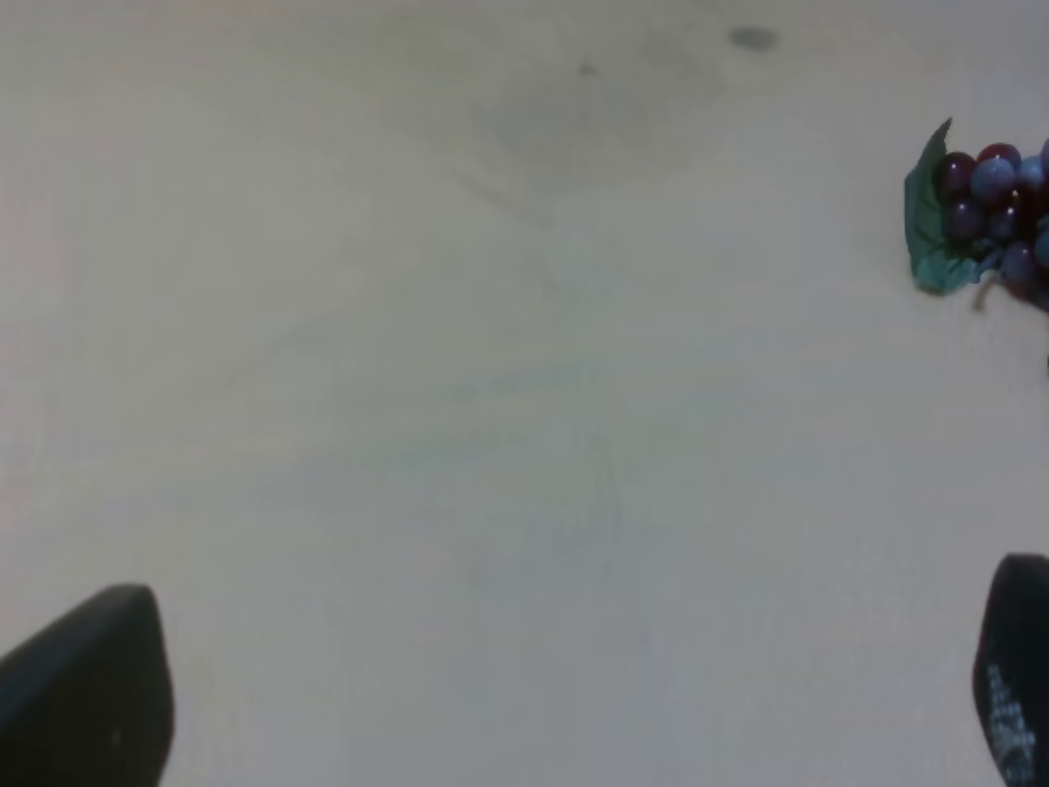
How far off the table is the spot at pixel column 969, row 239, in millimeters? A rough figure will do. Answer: The spot at pixel column 969, row 239 is 15 mm above the table.
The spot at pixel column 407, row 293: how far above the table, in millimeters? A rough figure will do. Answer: The spot at pixel column 407, row 293 is 0 mm above the table.
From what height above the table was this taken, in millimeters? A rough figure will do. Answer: The camera is 353 mm above the table.
